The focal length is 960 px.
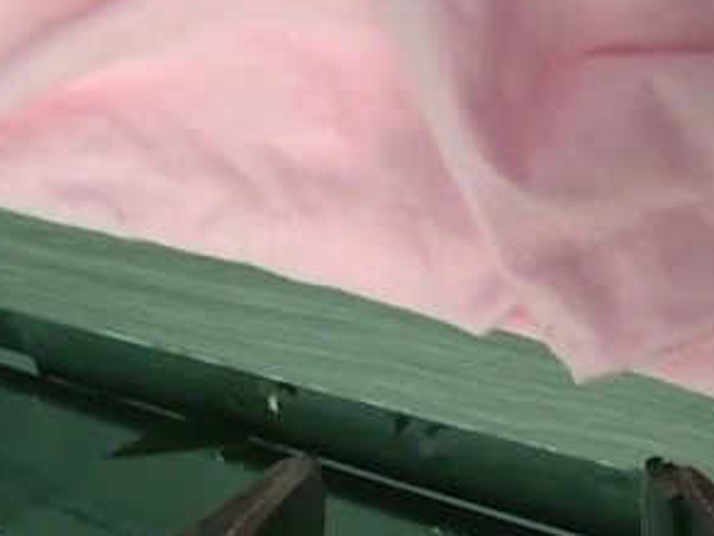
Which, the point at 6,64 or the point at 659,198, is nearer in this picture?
the point at 659,198

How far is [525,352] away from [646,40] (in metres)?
0.092

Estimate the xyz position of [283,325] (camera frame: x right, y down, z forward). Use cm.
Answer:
(-2.1, 1.7, 28.6)

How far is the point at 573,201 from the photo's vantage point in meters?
0.182

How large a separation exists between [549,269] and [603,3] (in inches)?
2.12

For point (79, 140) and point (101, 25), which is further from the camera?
point (79, 140)

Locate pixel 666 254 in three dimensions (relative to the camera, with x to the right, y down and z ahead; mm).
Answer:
(59, -3, 177)

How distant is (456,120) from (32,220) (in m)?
0.206

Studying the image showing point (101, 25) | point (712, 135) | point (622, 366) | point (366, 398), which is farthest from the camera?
point (366, 398)

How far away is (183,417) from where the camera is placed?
1.196 feet

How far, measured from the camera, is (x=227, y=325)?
30.3 cm

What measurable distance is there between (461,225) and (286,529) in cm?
10.2

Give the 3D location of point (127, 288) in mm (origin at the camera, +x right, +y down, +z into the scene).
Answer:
(-74, 8, 327)

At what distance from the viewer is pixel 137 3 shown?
23.3 cm

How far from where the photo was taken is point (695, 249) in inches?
6.74

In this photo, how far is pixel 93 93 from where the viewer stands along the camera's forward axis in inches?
10.74

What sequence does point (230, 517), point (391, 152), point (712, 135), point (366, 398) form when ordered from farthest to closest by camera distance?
point (366, 398)
point (391, 152)
point (712, 135)
point (230, 517)

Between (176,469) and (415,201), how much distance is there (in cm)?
18.7

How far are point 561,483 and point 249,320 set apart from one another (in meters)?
0.105

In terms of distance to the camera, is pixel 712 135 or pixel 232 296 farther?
pixel 232 296

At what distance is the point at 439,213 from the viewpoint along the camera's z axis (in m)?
0.214

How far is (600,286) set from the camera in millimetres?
190

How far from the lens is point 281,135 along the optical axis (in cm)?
22.8
